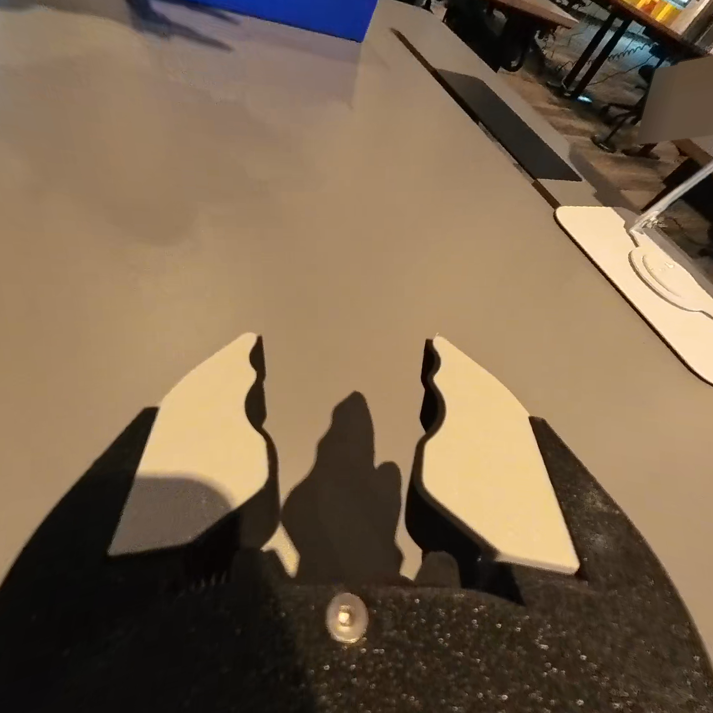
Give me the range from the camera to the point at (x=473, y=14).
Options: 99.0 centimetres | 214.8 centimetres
214.8 centimetres

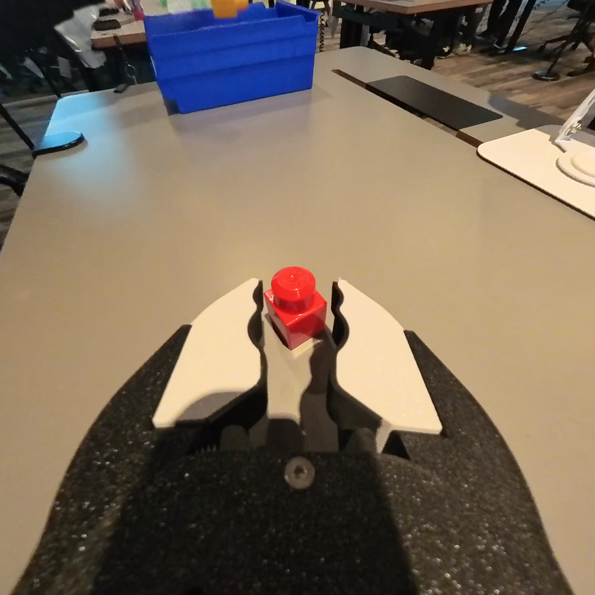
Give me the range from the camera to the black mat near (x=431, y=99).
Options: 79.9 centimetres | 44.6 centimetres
44.6 centimetres

